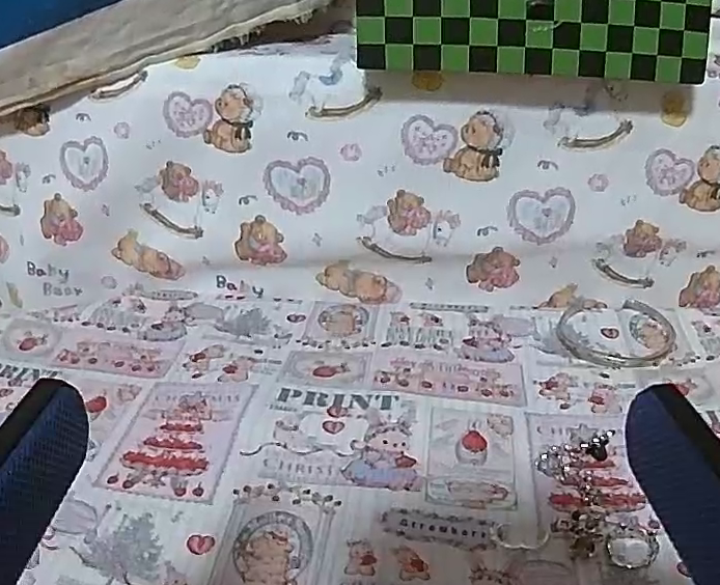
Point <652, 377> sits 29.6 cm from the camera.
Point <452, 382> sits 29.5 cm from the camera.
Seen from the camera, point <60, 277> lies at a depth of 38.4 cm.
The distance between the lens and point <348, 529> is 21.7 cm.
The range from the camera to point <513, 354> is 31.9 cm.
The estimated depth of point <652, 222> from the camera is 32.2 cm.
